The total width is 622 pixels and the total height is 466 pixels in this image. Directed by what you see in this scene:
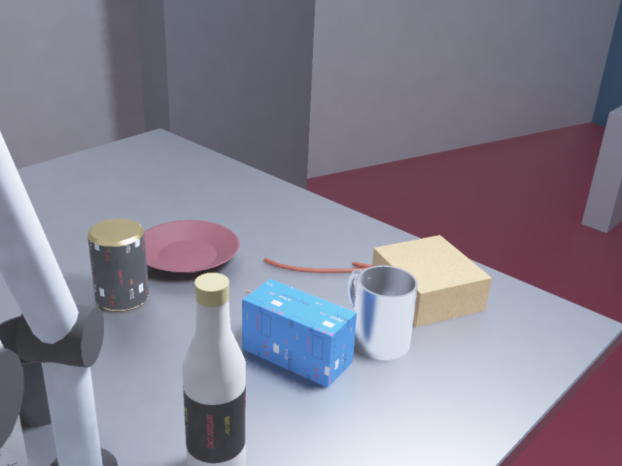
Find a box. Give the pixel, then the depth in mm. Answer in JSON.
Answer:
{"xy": [298, 331], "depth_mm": 863}

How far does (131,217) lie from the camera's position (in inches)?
48.69

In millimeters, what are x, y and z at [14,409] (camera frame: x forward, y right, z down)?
(379, -156, 93)

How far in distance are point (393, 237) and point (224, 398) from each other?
604 millimetres

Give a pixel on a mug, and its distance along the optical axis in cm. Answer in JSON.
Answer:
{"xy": [382, 313], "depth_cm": 89.3}

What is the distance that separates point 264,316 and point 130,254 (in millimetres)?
209

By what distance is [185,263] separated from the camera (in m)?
1.10

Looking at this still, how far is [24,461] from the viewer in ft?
2.26

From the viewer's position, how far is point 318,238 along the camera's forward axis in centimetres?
120.3

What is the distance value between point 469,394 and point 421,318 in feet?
0.47

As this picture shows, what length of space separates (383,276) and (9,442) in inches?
19.25

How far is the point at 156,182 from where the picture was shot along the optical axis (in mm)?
1369

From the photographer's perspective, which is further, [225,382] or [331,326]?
[331,326]

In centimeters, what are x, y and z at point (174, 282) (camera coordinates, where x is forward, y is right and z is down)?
(106.3, -20.1, 7.3)

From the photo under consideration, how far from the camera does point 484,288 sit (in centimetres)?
101.4

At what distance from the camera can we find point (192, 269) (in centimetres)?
109.1

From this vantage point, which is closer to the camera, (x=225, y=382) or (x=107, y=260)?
(x=225, y=382)

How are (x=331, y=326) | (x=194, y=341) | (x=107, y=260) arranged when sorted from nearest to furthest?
(x=194, y=341), (x=331, y=326), (x=107, y=260)

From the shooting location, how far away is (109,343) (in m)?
0.93

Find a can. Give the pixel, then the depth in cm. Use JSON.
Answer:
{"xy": [119, 264], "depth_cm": 95.5}
